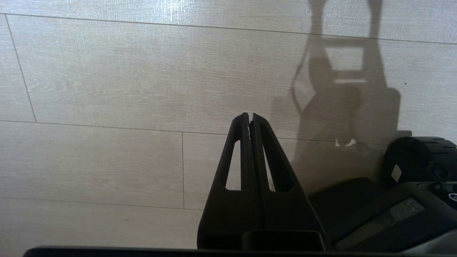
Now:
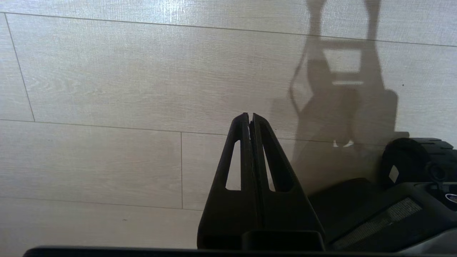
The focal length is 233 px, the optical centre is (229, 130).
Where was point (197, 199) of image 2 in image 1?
[198, 199]
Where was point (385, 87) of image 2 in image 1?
[387, 86]
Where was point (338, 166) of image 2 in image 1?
[340, 165]
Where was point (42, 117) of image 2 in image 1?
[43, 118]
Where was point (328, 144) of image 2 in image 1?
[330, 143]
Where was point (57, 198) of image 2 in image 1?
[59, 199]
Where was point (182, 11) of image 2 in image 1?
[183, 11]
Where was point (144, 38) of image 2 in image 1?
[145, 38]
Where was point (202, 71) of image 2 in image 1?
[203, 70]
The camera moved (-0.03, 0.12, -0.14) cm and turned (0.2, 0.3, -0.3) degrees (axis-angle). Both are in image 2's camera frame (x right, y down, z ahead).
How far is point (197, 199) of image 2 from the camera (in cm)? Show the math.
Same point in image 1: (198, 199)
Lens distortion: small
With the camera's turn undone = (198, 199) rotated by (-0.2, -0.3, 0.3) degrees = (196, 200)
Parallax in x = 196 - 197 = -1 px, too small to triangulate
Estimated depth: about 52.9 cm
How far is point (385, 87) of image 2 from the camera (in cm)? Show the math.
Same point in image 1: (387, 86)
Lens distortion: small
With the camera's turn undone = (387, 86) rotated by (-0.2, -0.3, 0.3) degrees = (385, 88)
Parallax in y = 88 - 87 = 1 px, too small to triangulate
Estimated depth: about 42.9 cm
